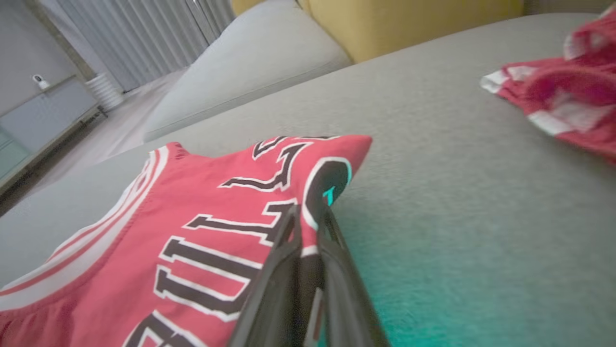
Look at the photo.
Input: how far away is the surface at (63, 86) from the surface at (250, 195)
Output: about 127.4 inches
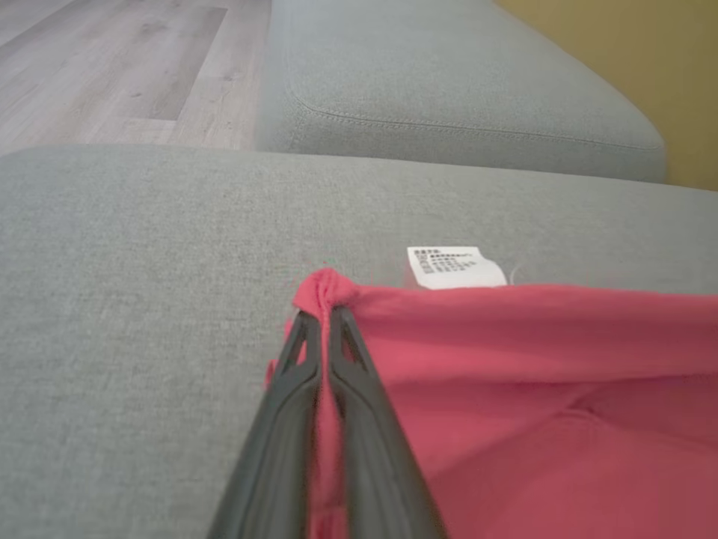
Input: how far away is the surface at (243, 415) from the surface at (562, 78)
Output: about 24.5 inches
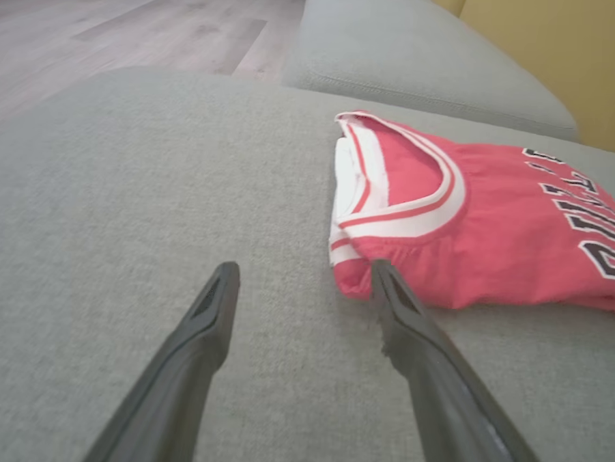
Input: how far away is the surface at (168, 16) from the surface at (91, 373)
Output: about 87.1 inches
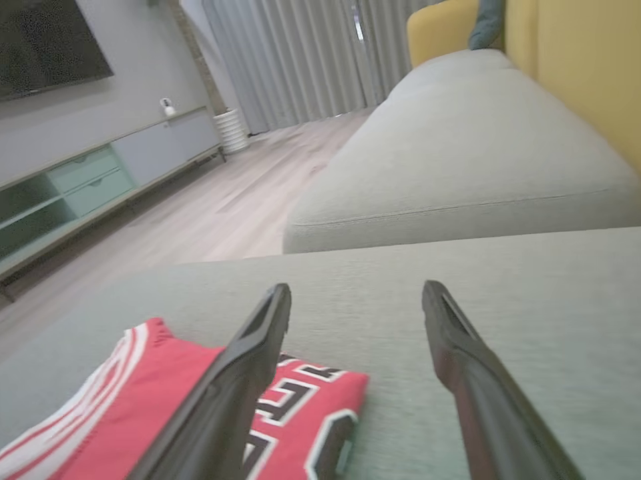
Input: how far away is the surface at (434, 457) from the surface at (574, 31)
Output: about 37.8 inches
